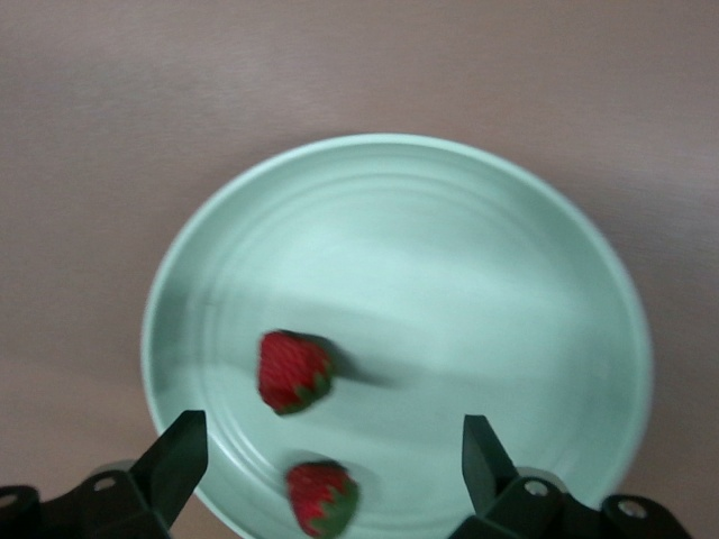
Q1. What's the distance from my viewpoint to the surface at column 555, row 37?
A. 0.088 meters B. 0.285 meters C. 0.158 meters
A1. C.

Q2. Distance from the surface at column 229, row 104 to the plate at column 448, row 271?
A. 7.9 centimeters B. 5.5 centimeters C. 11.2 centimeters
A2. C.

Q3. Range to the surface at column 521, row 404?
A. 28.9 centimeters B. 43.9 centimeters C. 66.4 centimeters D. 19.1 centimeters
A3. D.

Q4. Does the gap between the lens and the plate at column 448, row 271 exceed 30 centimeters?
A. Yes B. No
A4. B.

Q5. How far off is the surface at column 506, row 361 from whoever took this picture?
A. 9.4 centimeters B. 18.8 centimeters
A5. B.

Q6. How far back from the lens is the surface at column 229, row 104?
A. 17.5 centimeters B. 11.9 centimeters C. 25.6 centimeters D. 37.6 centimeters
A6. A.

